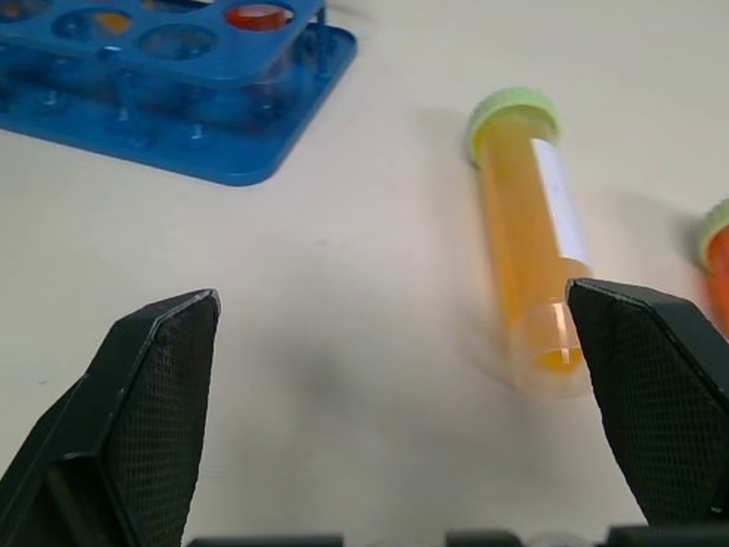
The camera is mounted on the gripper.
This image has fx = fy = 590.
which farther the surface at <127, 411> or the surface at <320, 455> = The surface at <320, 455>
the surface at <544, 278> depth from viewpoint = 0.18 metres
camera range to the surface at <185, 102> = 0.26 metres
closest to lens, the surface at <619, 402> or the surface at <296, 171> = The surface at <619, 402>
